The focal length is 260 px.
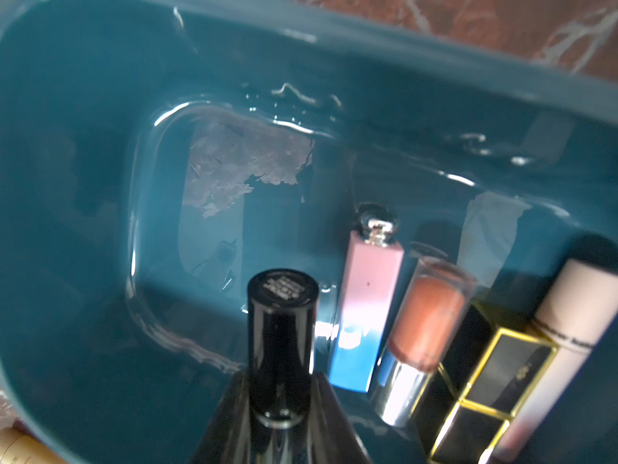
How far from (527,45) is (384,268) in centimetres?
9.5

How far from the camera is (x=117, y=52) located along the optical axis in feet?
0.253

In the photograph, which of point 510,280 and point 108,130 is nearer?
point 108,130

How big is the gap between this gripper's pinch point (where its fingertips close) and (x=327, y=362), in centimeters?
6.1

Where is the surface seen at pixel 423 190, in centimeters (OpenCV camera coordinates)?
(4.9, -1.7, 12.2)

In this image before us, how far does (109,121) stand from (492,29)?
6.12 inches

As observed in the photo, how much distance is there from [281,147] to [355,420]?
0.146 m

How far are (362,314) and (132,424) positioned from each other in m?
0.118

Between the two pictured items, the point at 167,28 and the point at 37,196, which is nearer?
the point at 167,28

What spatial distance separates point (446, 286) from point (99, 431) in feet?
0.532

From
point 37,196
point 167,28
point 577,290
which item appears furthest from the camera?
point 577,290

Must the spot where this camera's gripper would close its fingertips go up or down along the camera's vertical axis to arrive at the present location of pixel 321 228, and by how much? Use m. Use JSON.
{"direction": "up", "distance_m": 0.053}

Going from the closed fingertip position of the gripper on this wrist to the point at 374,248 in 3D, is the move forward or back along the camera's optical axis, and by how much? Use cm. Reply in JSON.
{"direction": "forward", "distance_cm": 1.7}

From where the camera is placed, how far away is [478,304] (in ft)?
0.423

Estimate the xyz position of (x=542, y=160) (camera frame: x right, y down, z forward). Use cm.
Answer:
(7.1, -2.0, 9.0)

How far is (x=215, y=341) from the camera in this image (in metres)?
0.151

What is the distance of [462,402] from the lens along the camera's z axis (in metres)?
0.124

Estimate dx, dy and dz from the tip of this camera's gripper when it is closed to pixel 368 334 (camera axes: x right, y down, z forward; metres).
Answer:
(0.037, -0.008, 0.027)

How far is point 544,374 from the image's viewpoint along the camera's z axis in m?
0.118

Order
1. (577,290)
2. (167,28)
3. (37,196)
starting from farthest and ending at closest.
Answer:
(577,290) > (37,196) > (167,28)

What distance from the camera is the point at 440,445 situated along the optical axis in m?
0.131

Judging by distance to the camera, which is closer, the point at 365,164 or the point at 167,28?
the point at 167,28

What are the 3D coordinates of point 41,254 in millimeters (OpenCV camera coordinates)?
(-107, 8, 92)

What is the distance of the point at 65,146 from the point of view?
0.289ft

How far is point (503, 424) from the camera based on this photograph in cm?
12.5

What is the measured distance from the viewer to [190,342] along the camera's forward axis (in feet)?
0.495

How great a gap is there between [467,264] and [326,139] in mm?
84
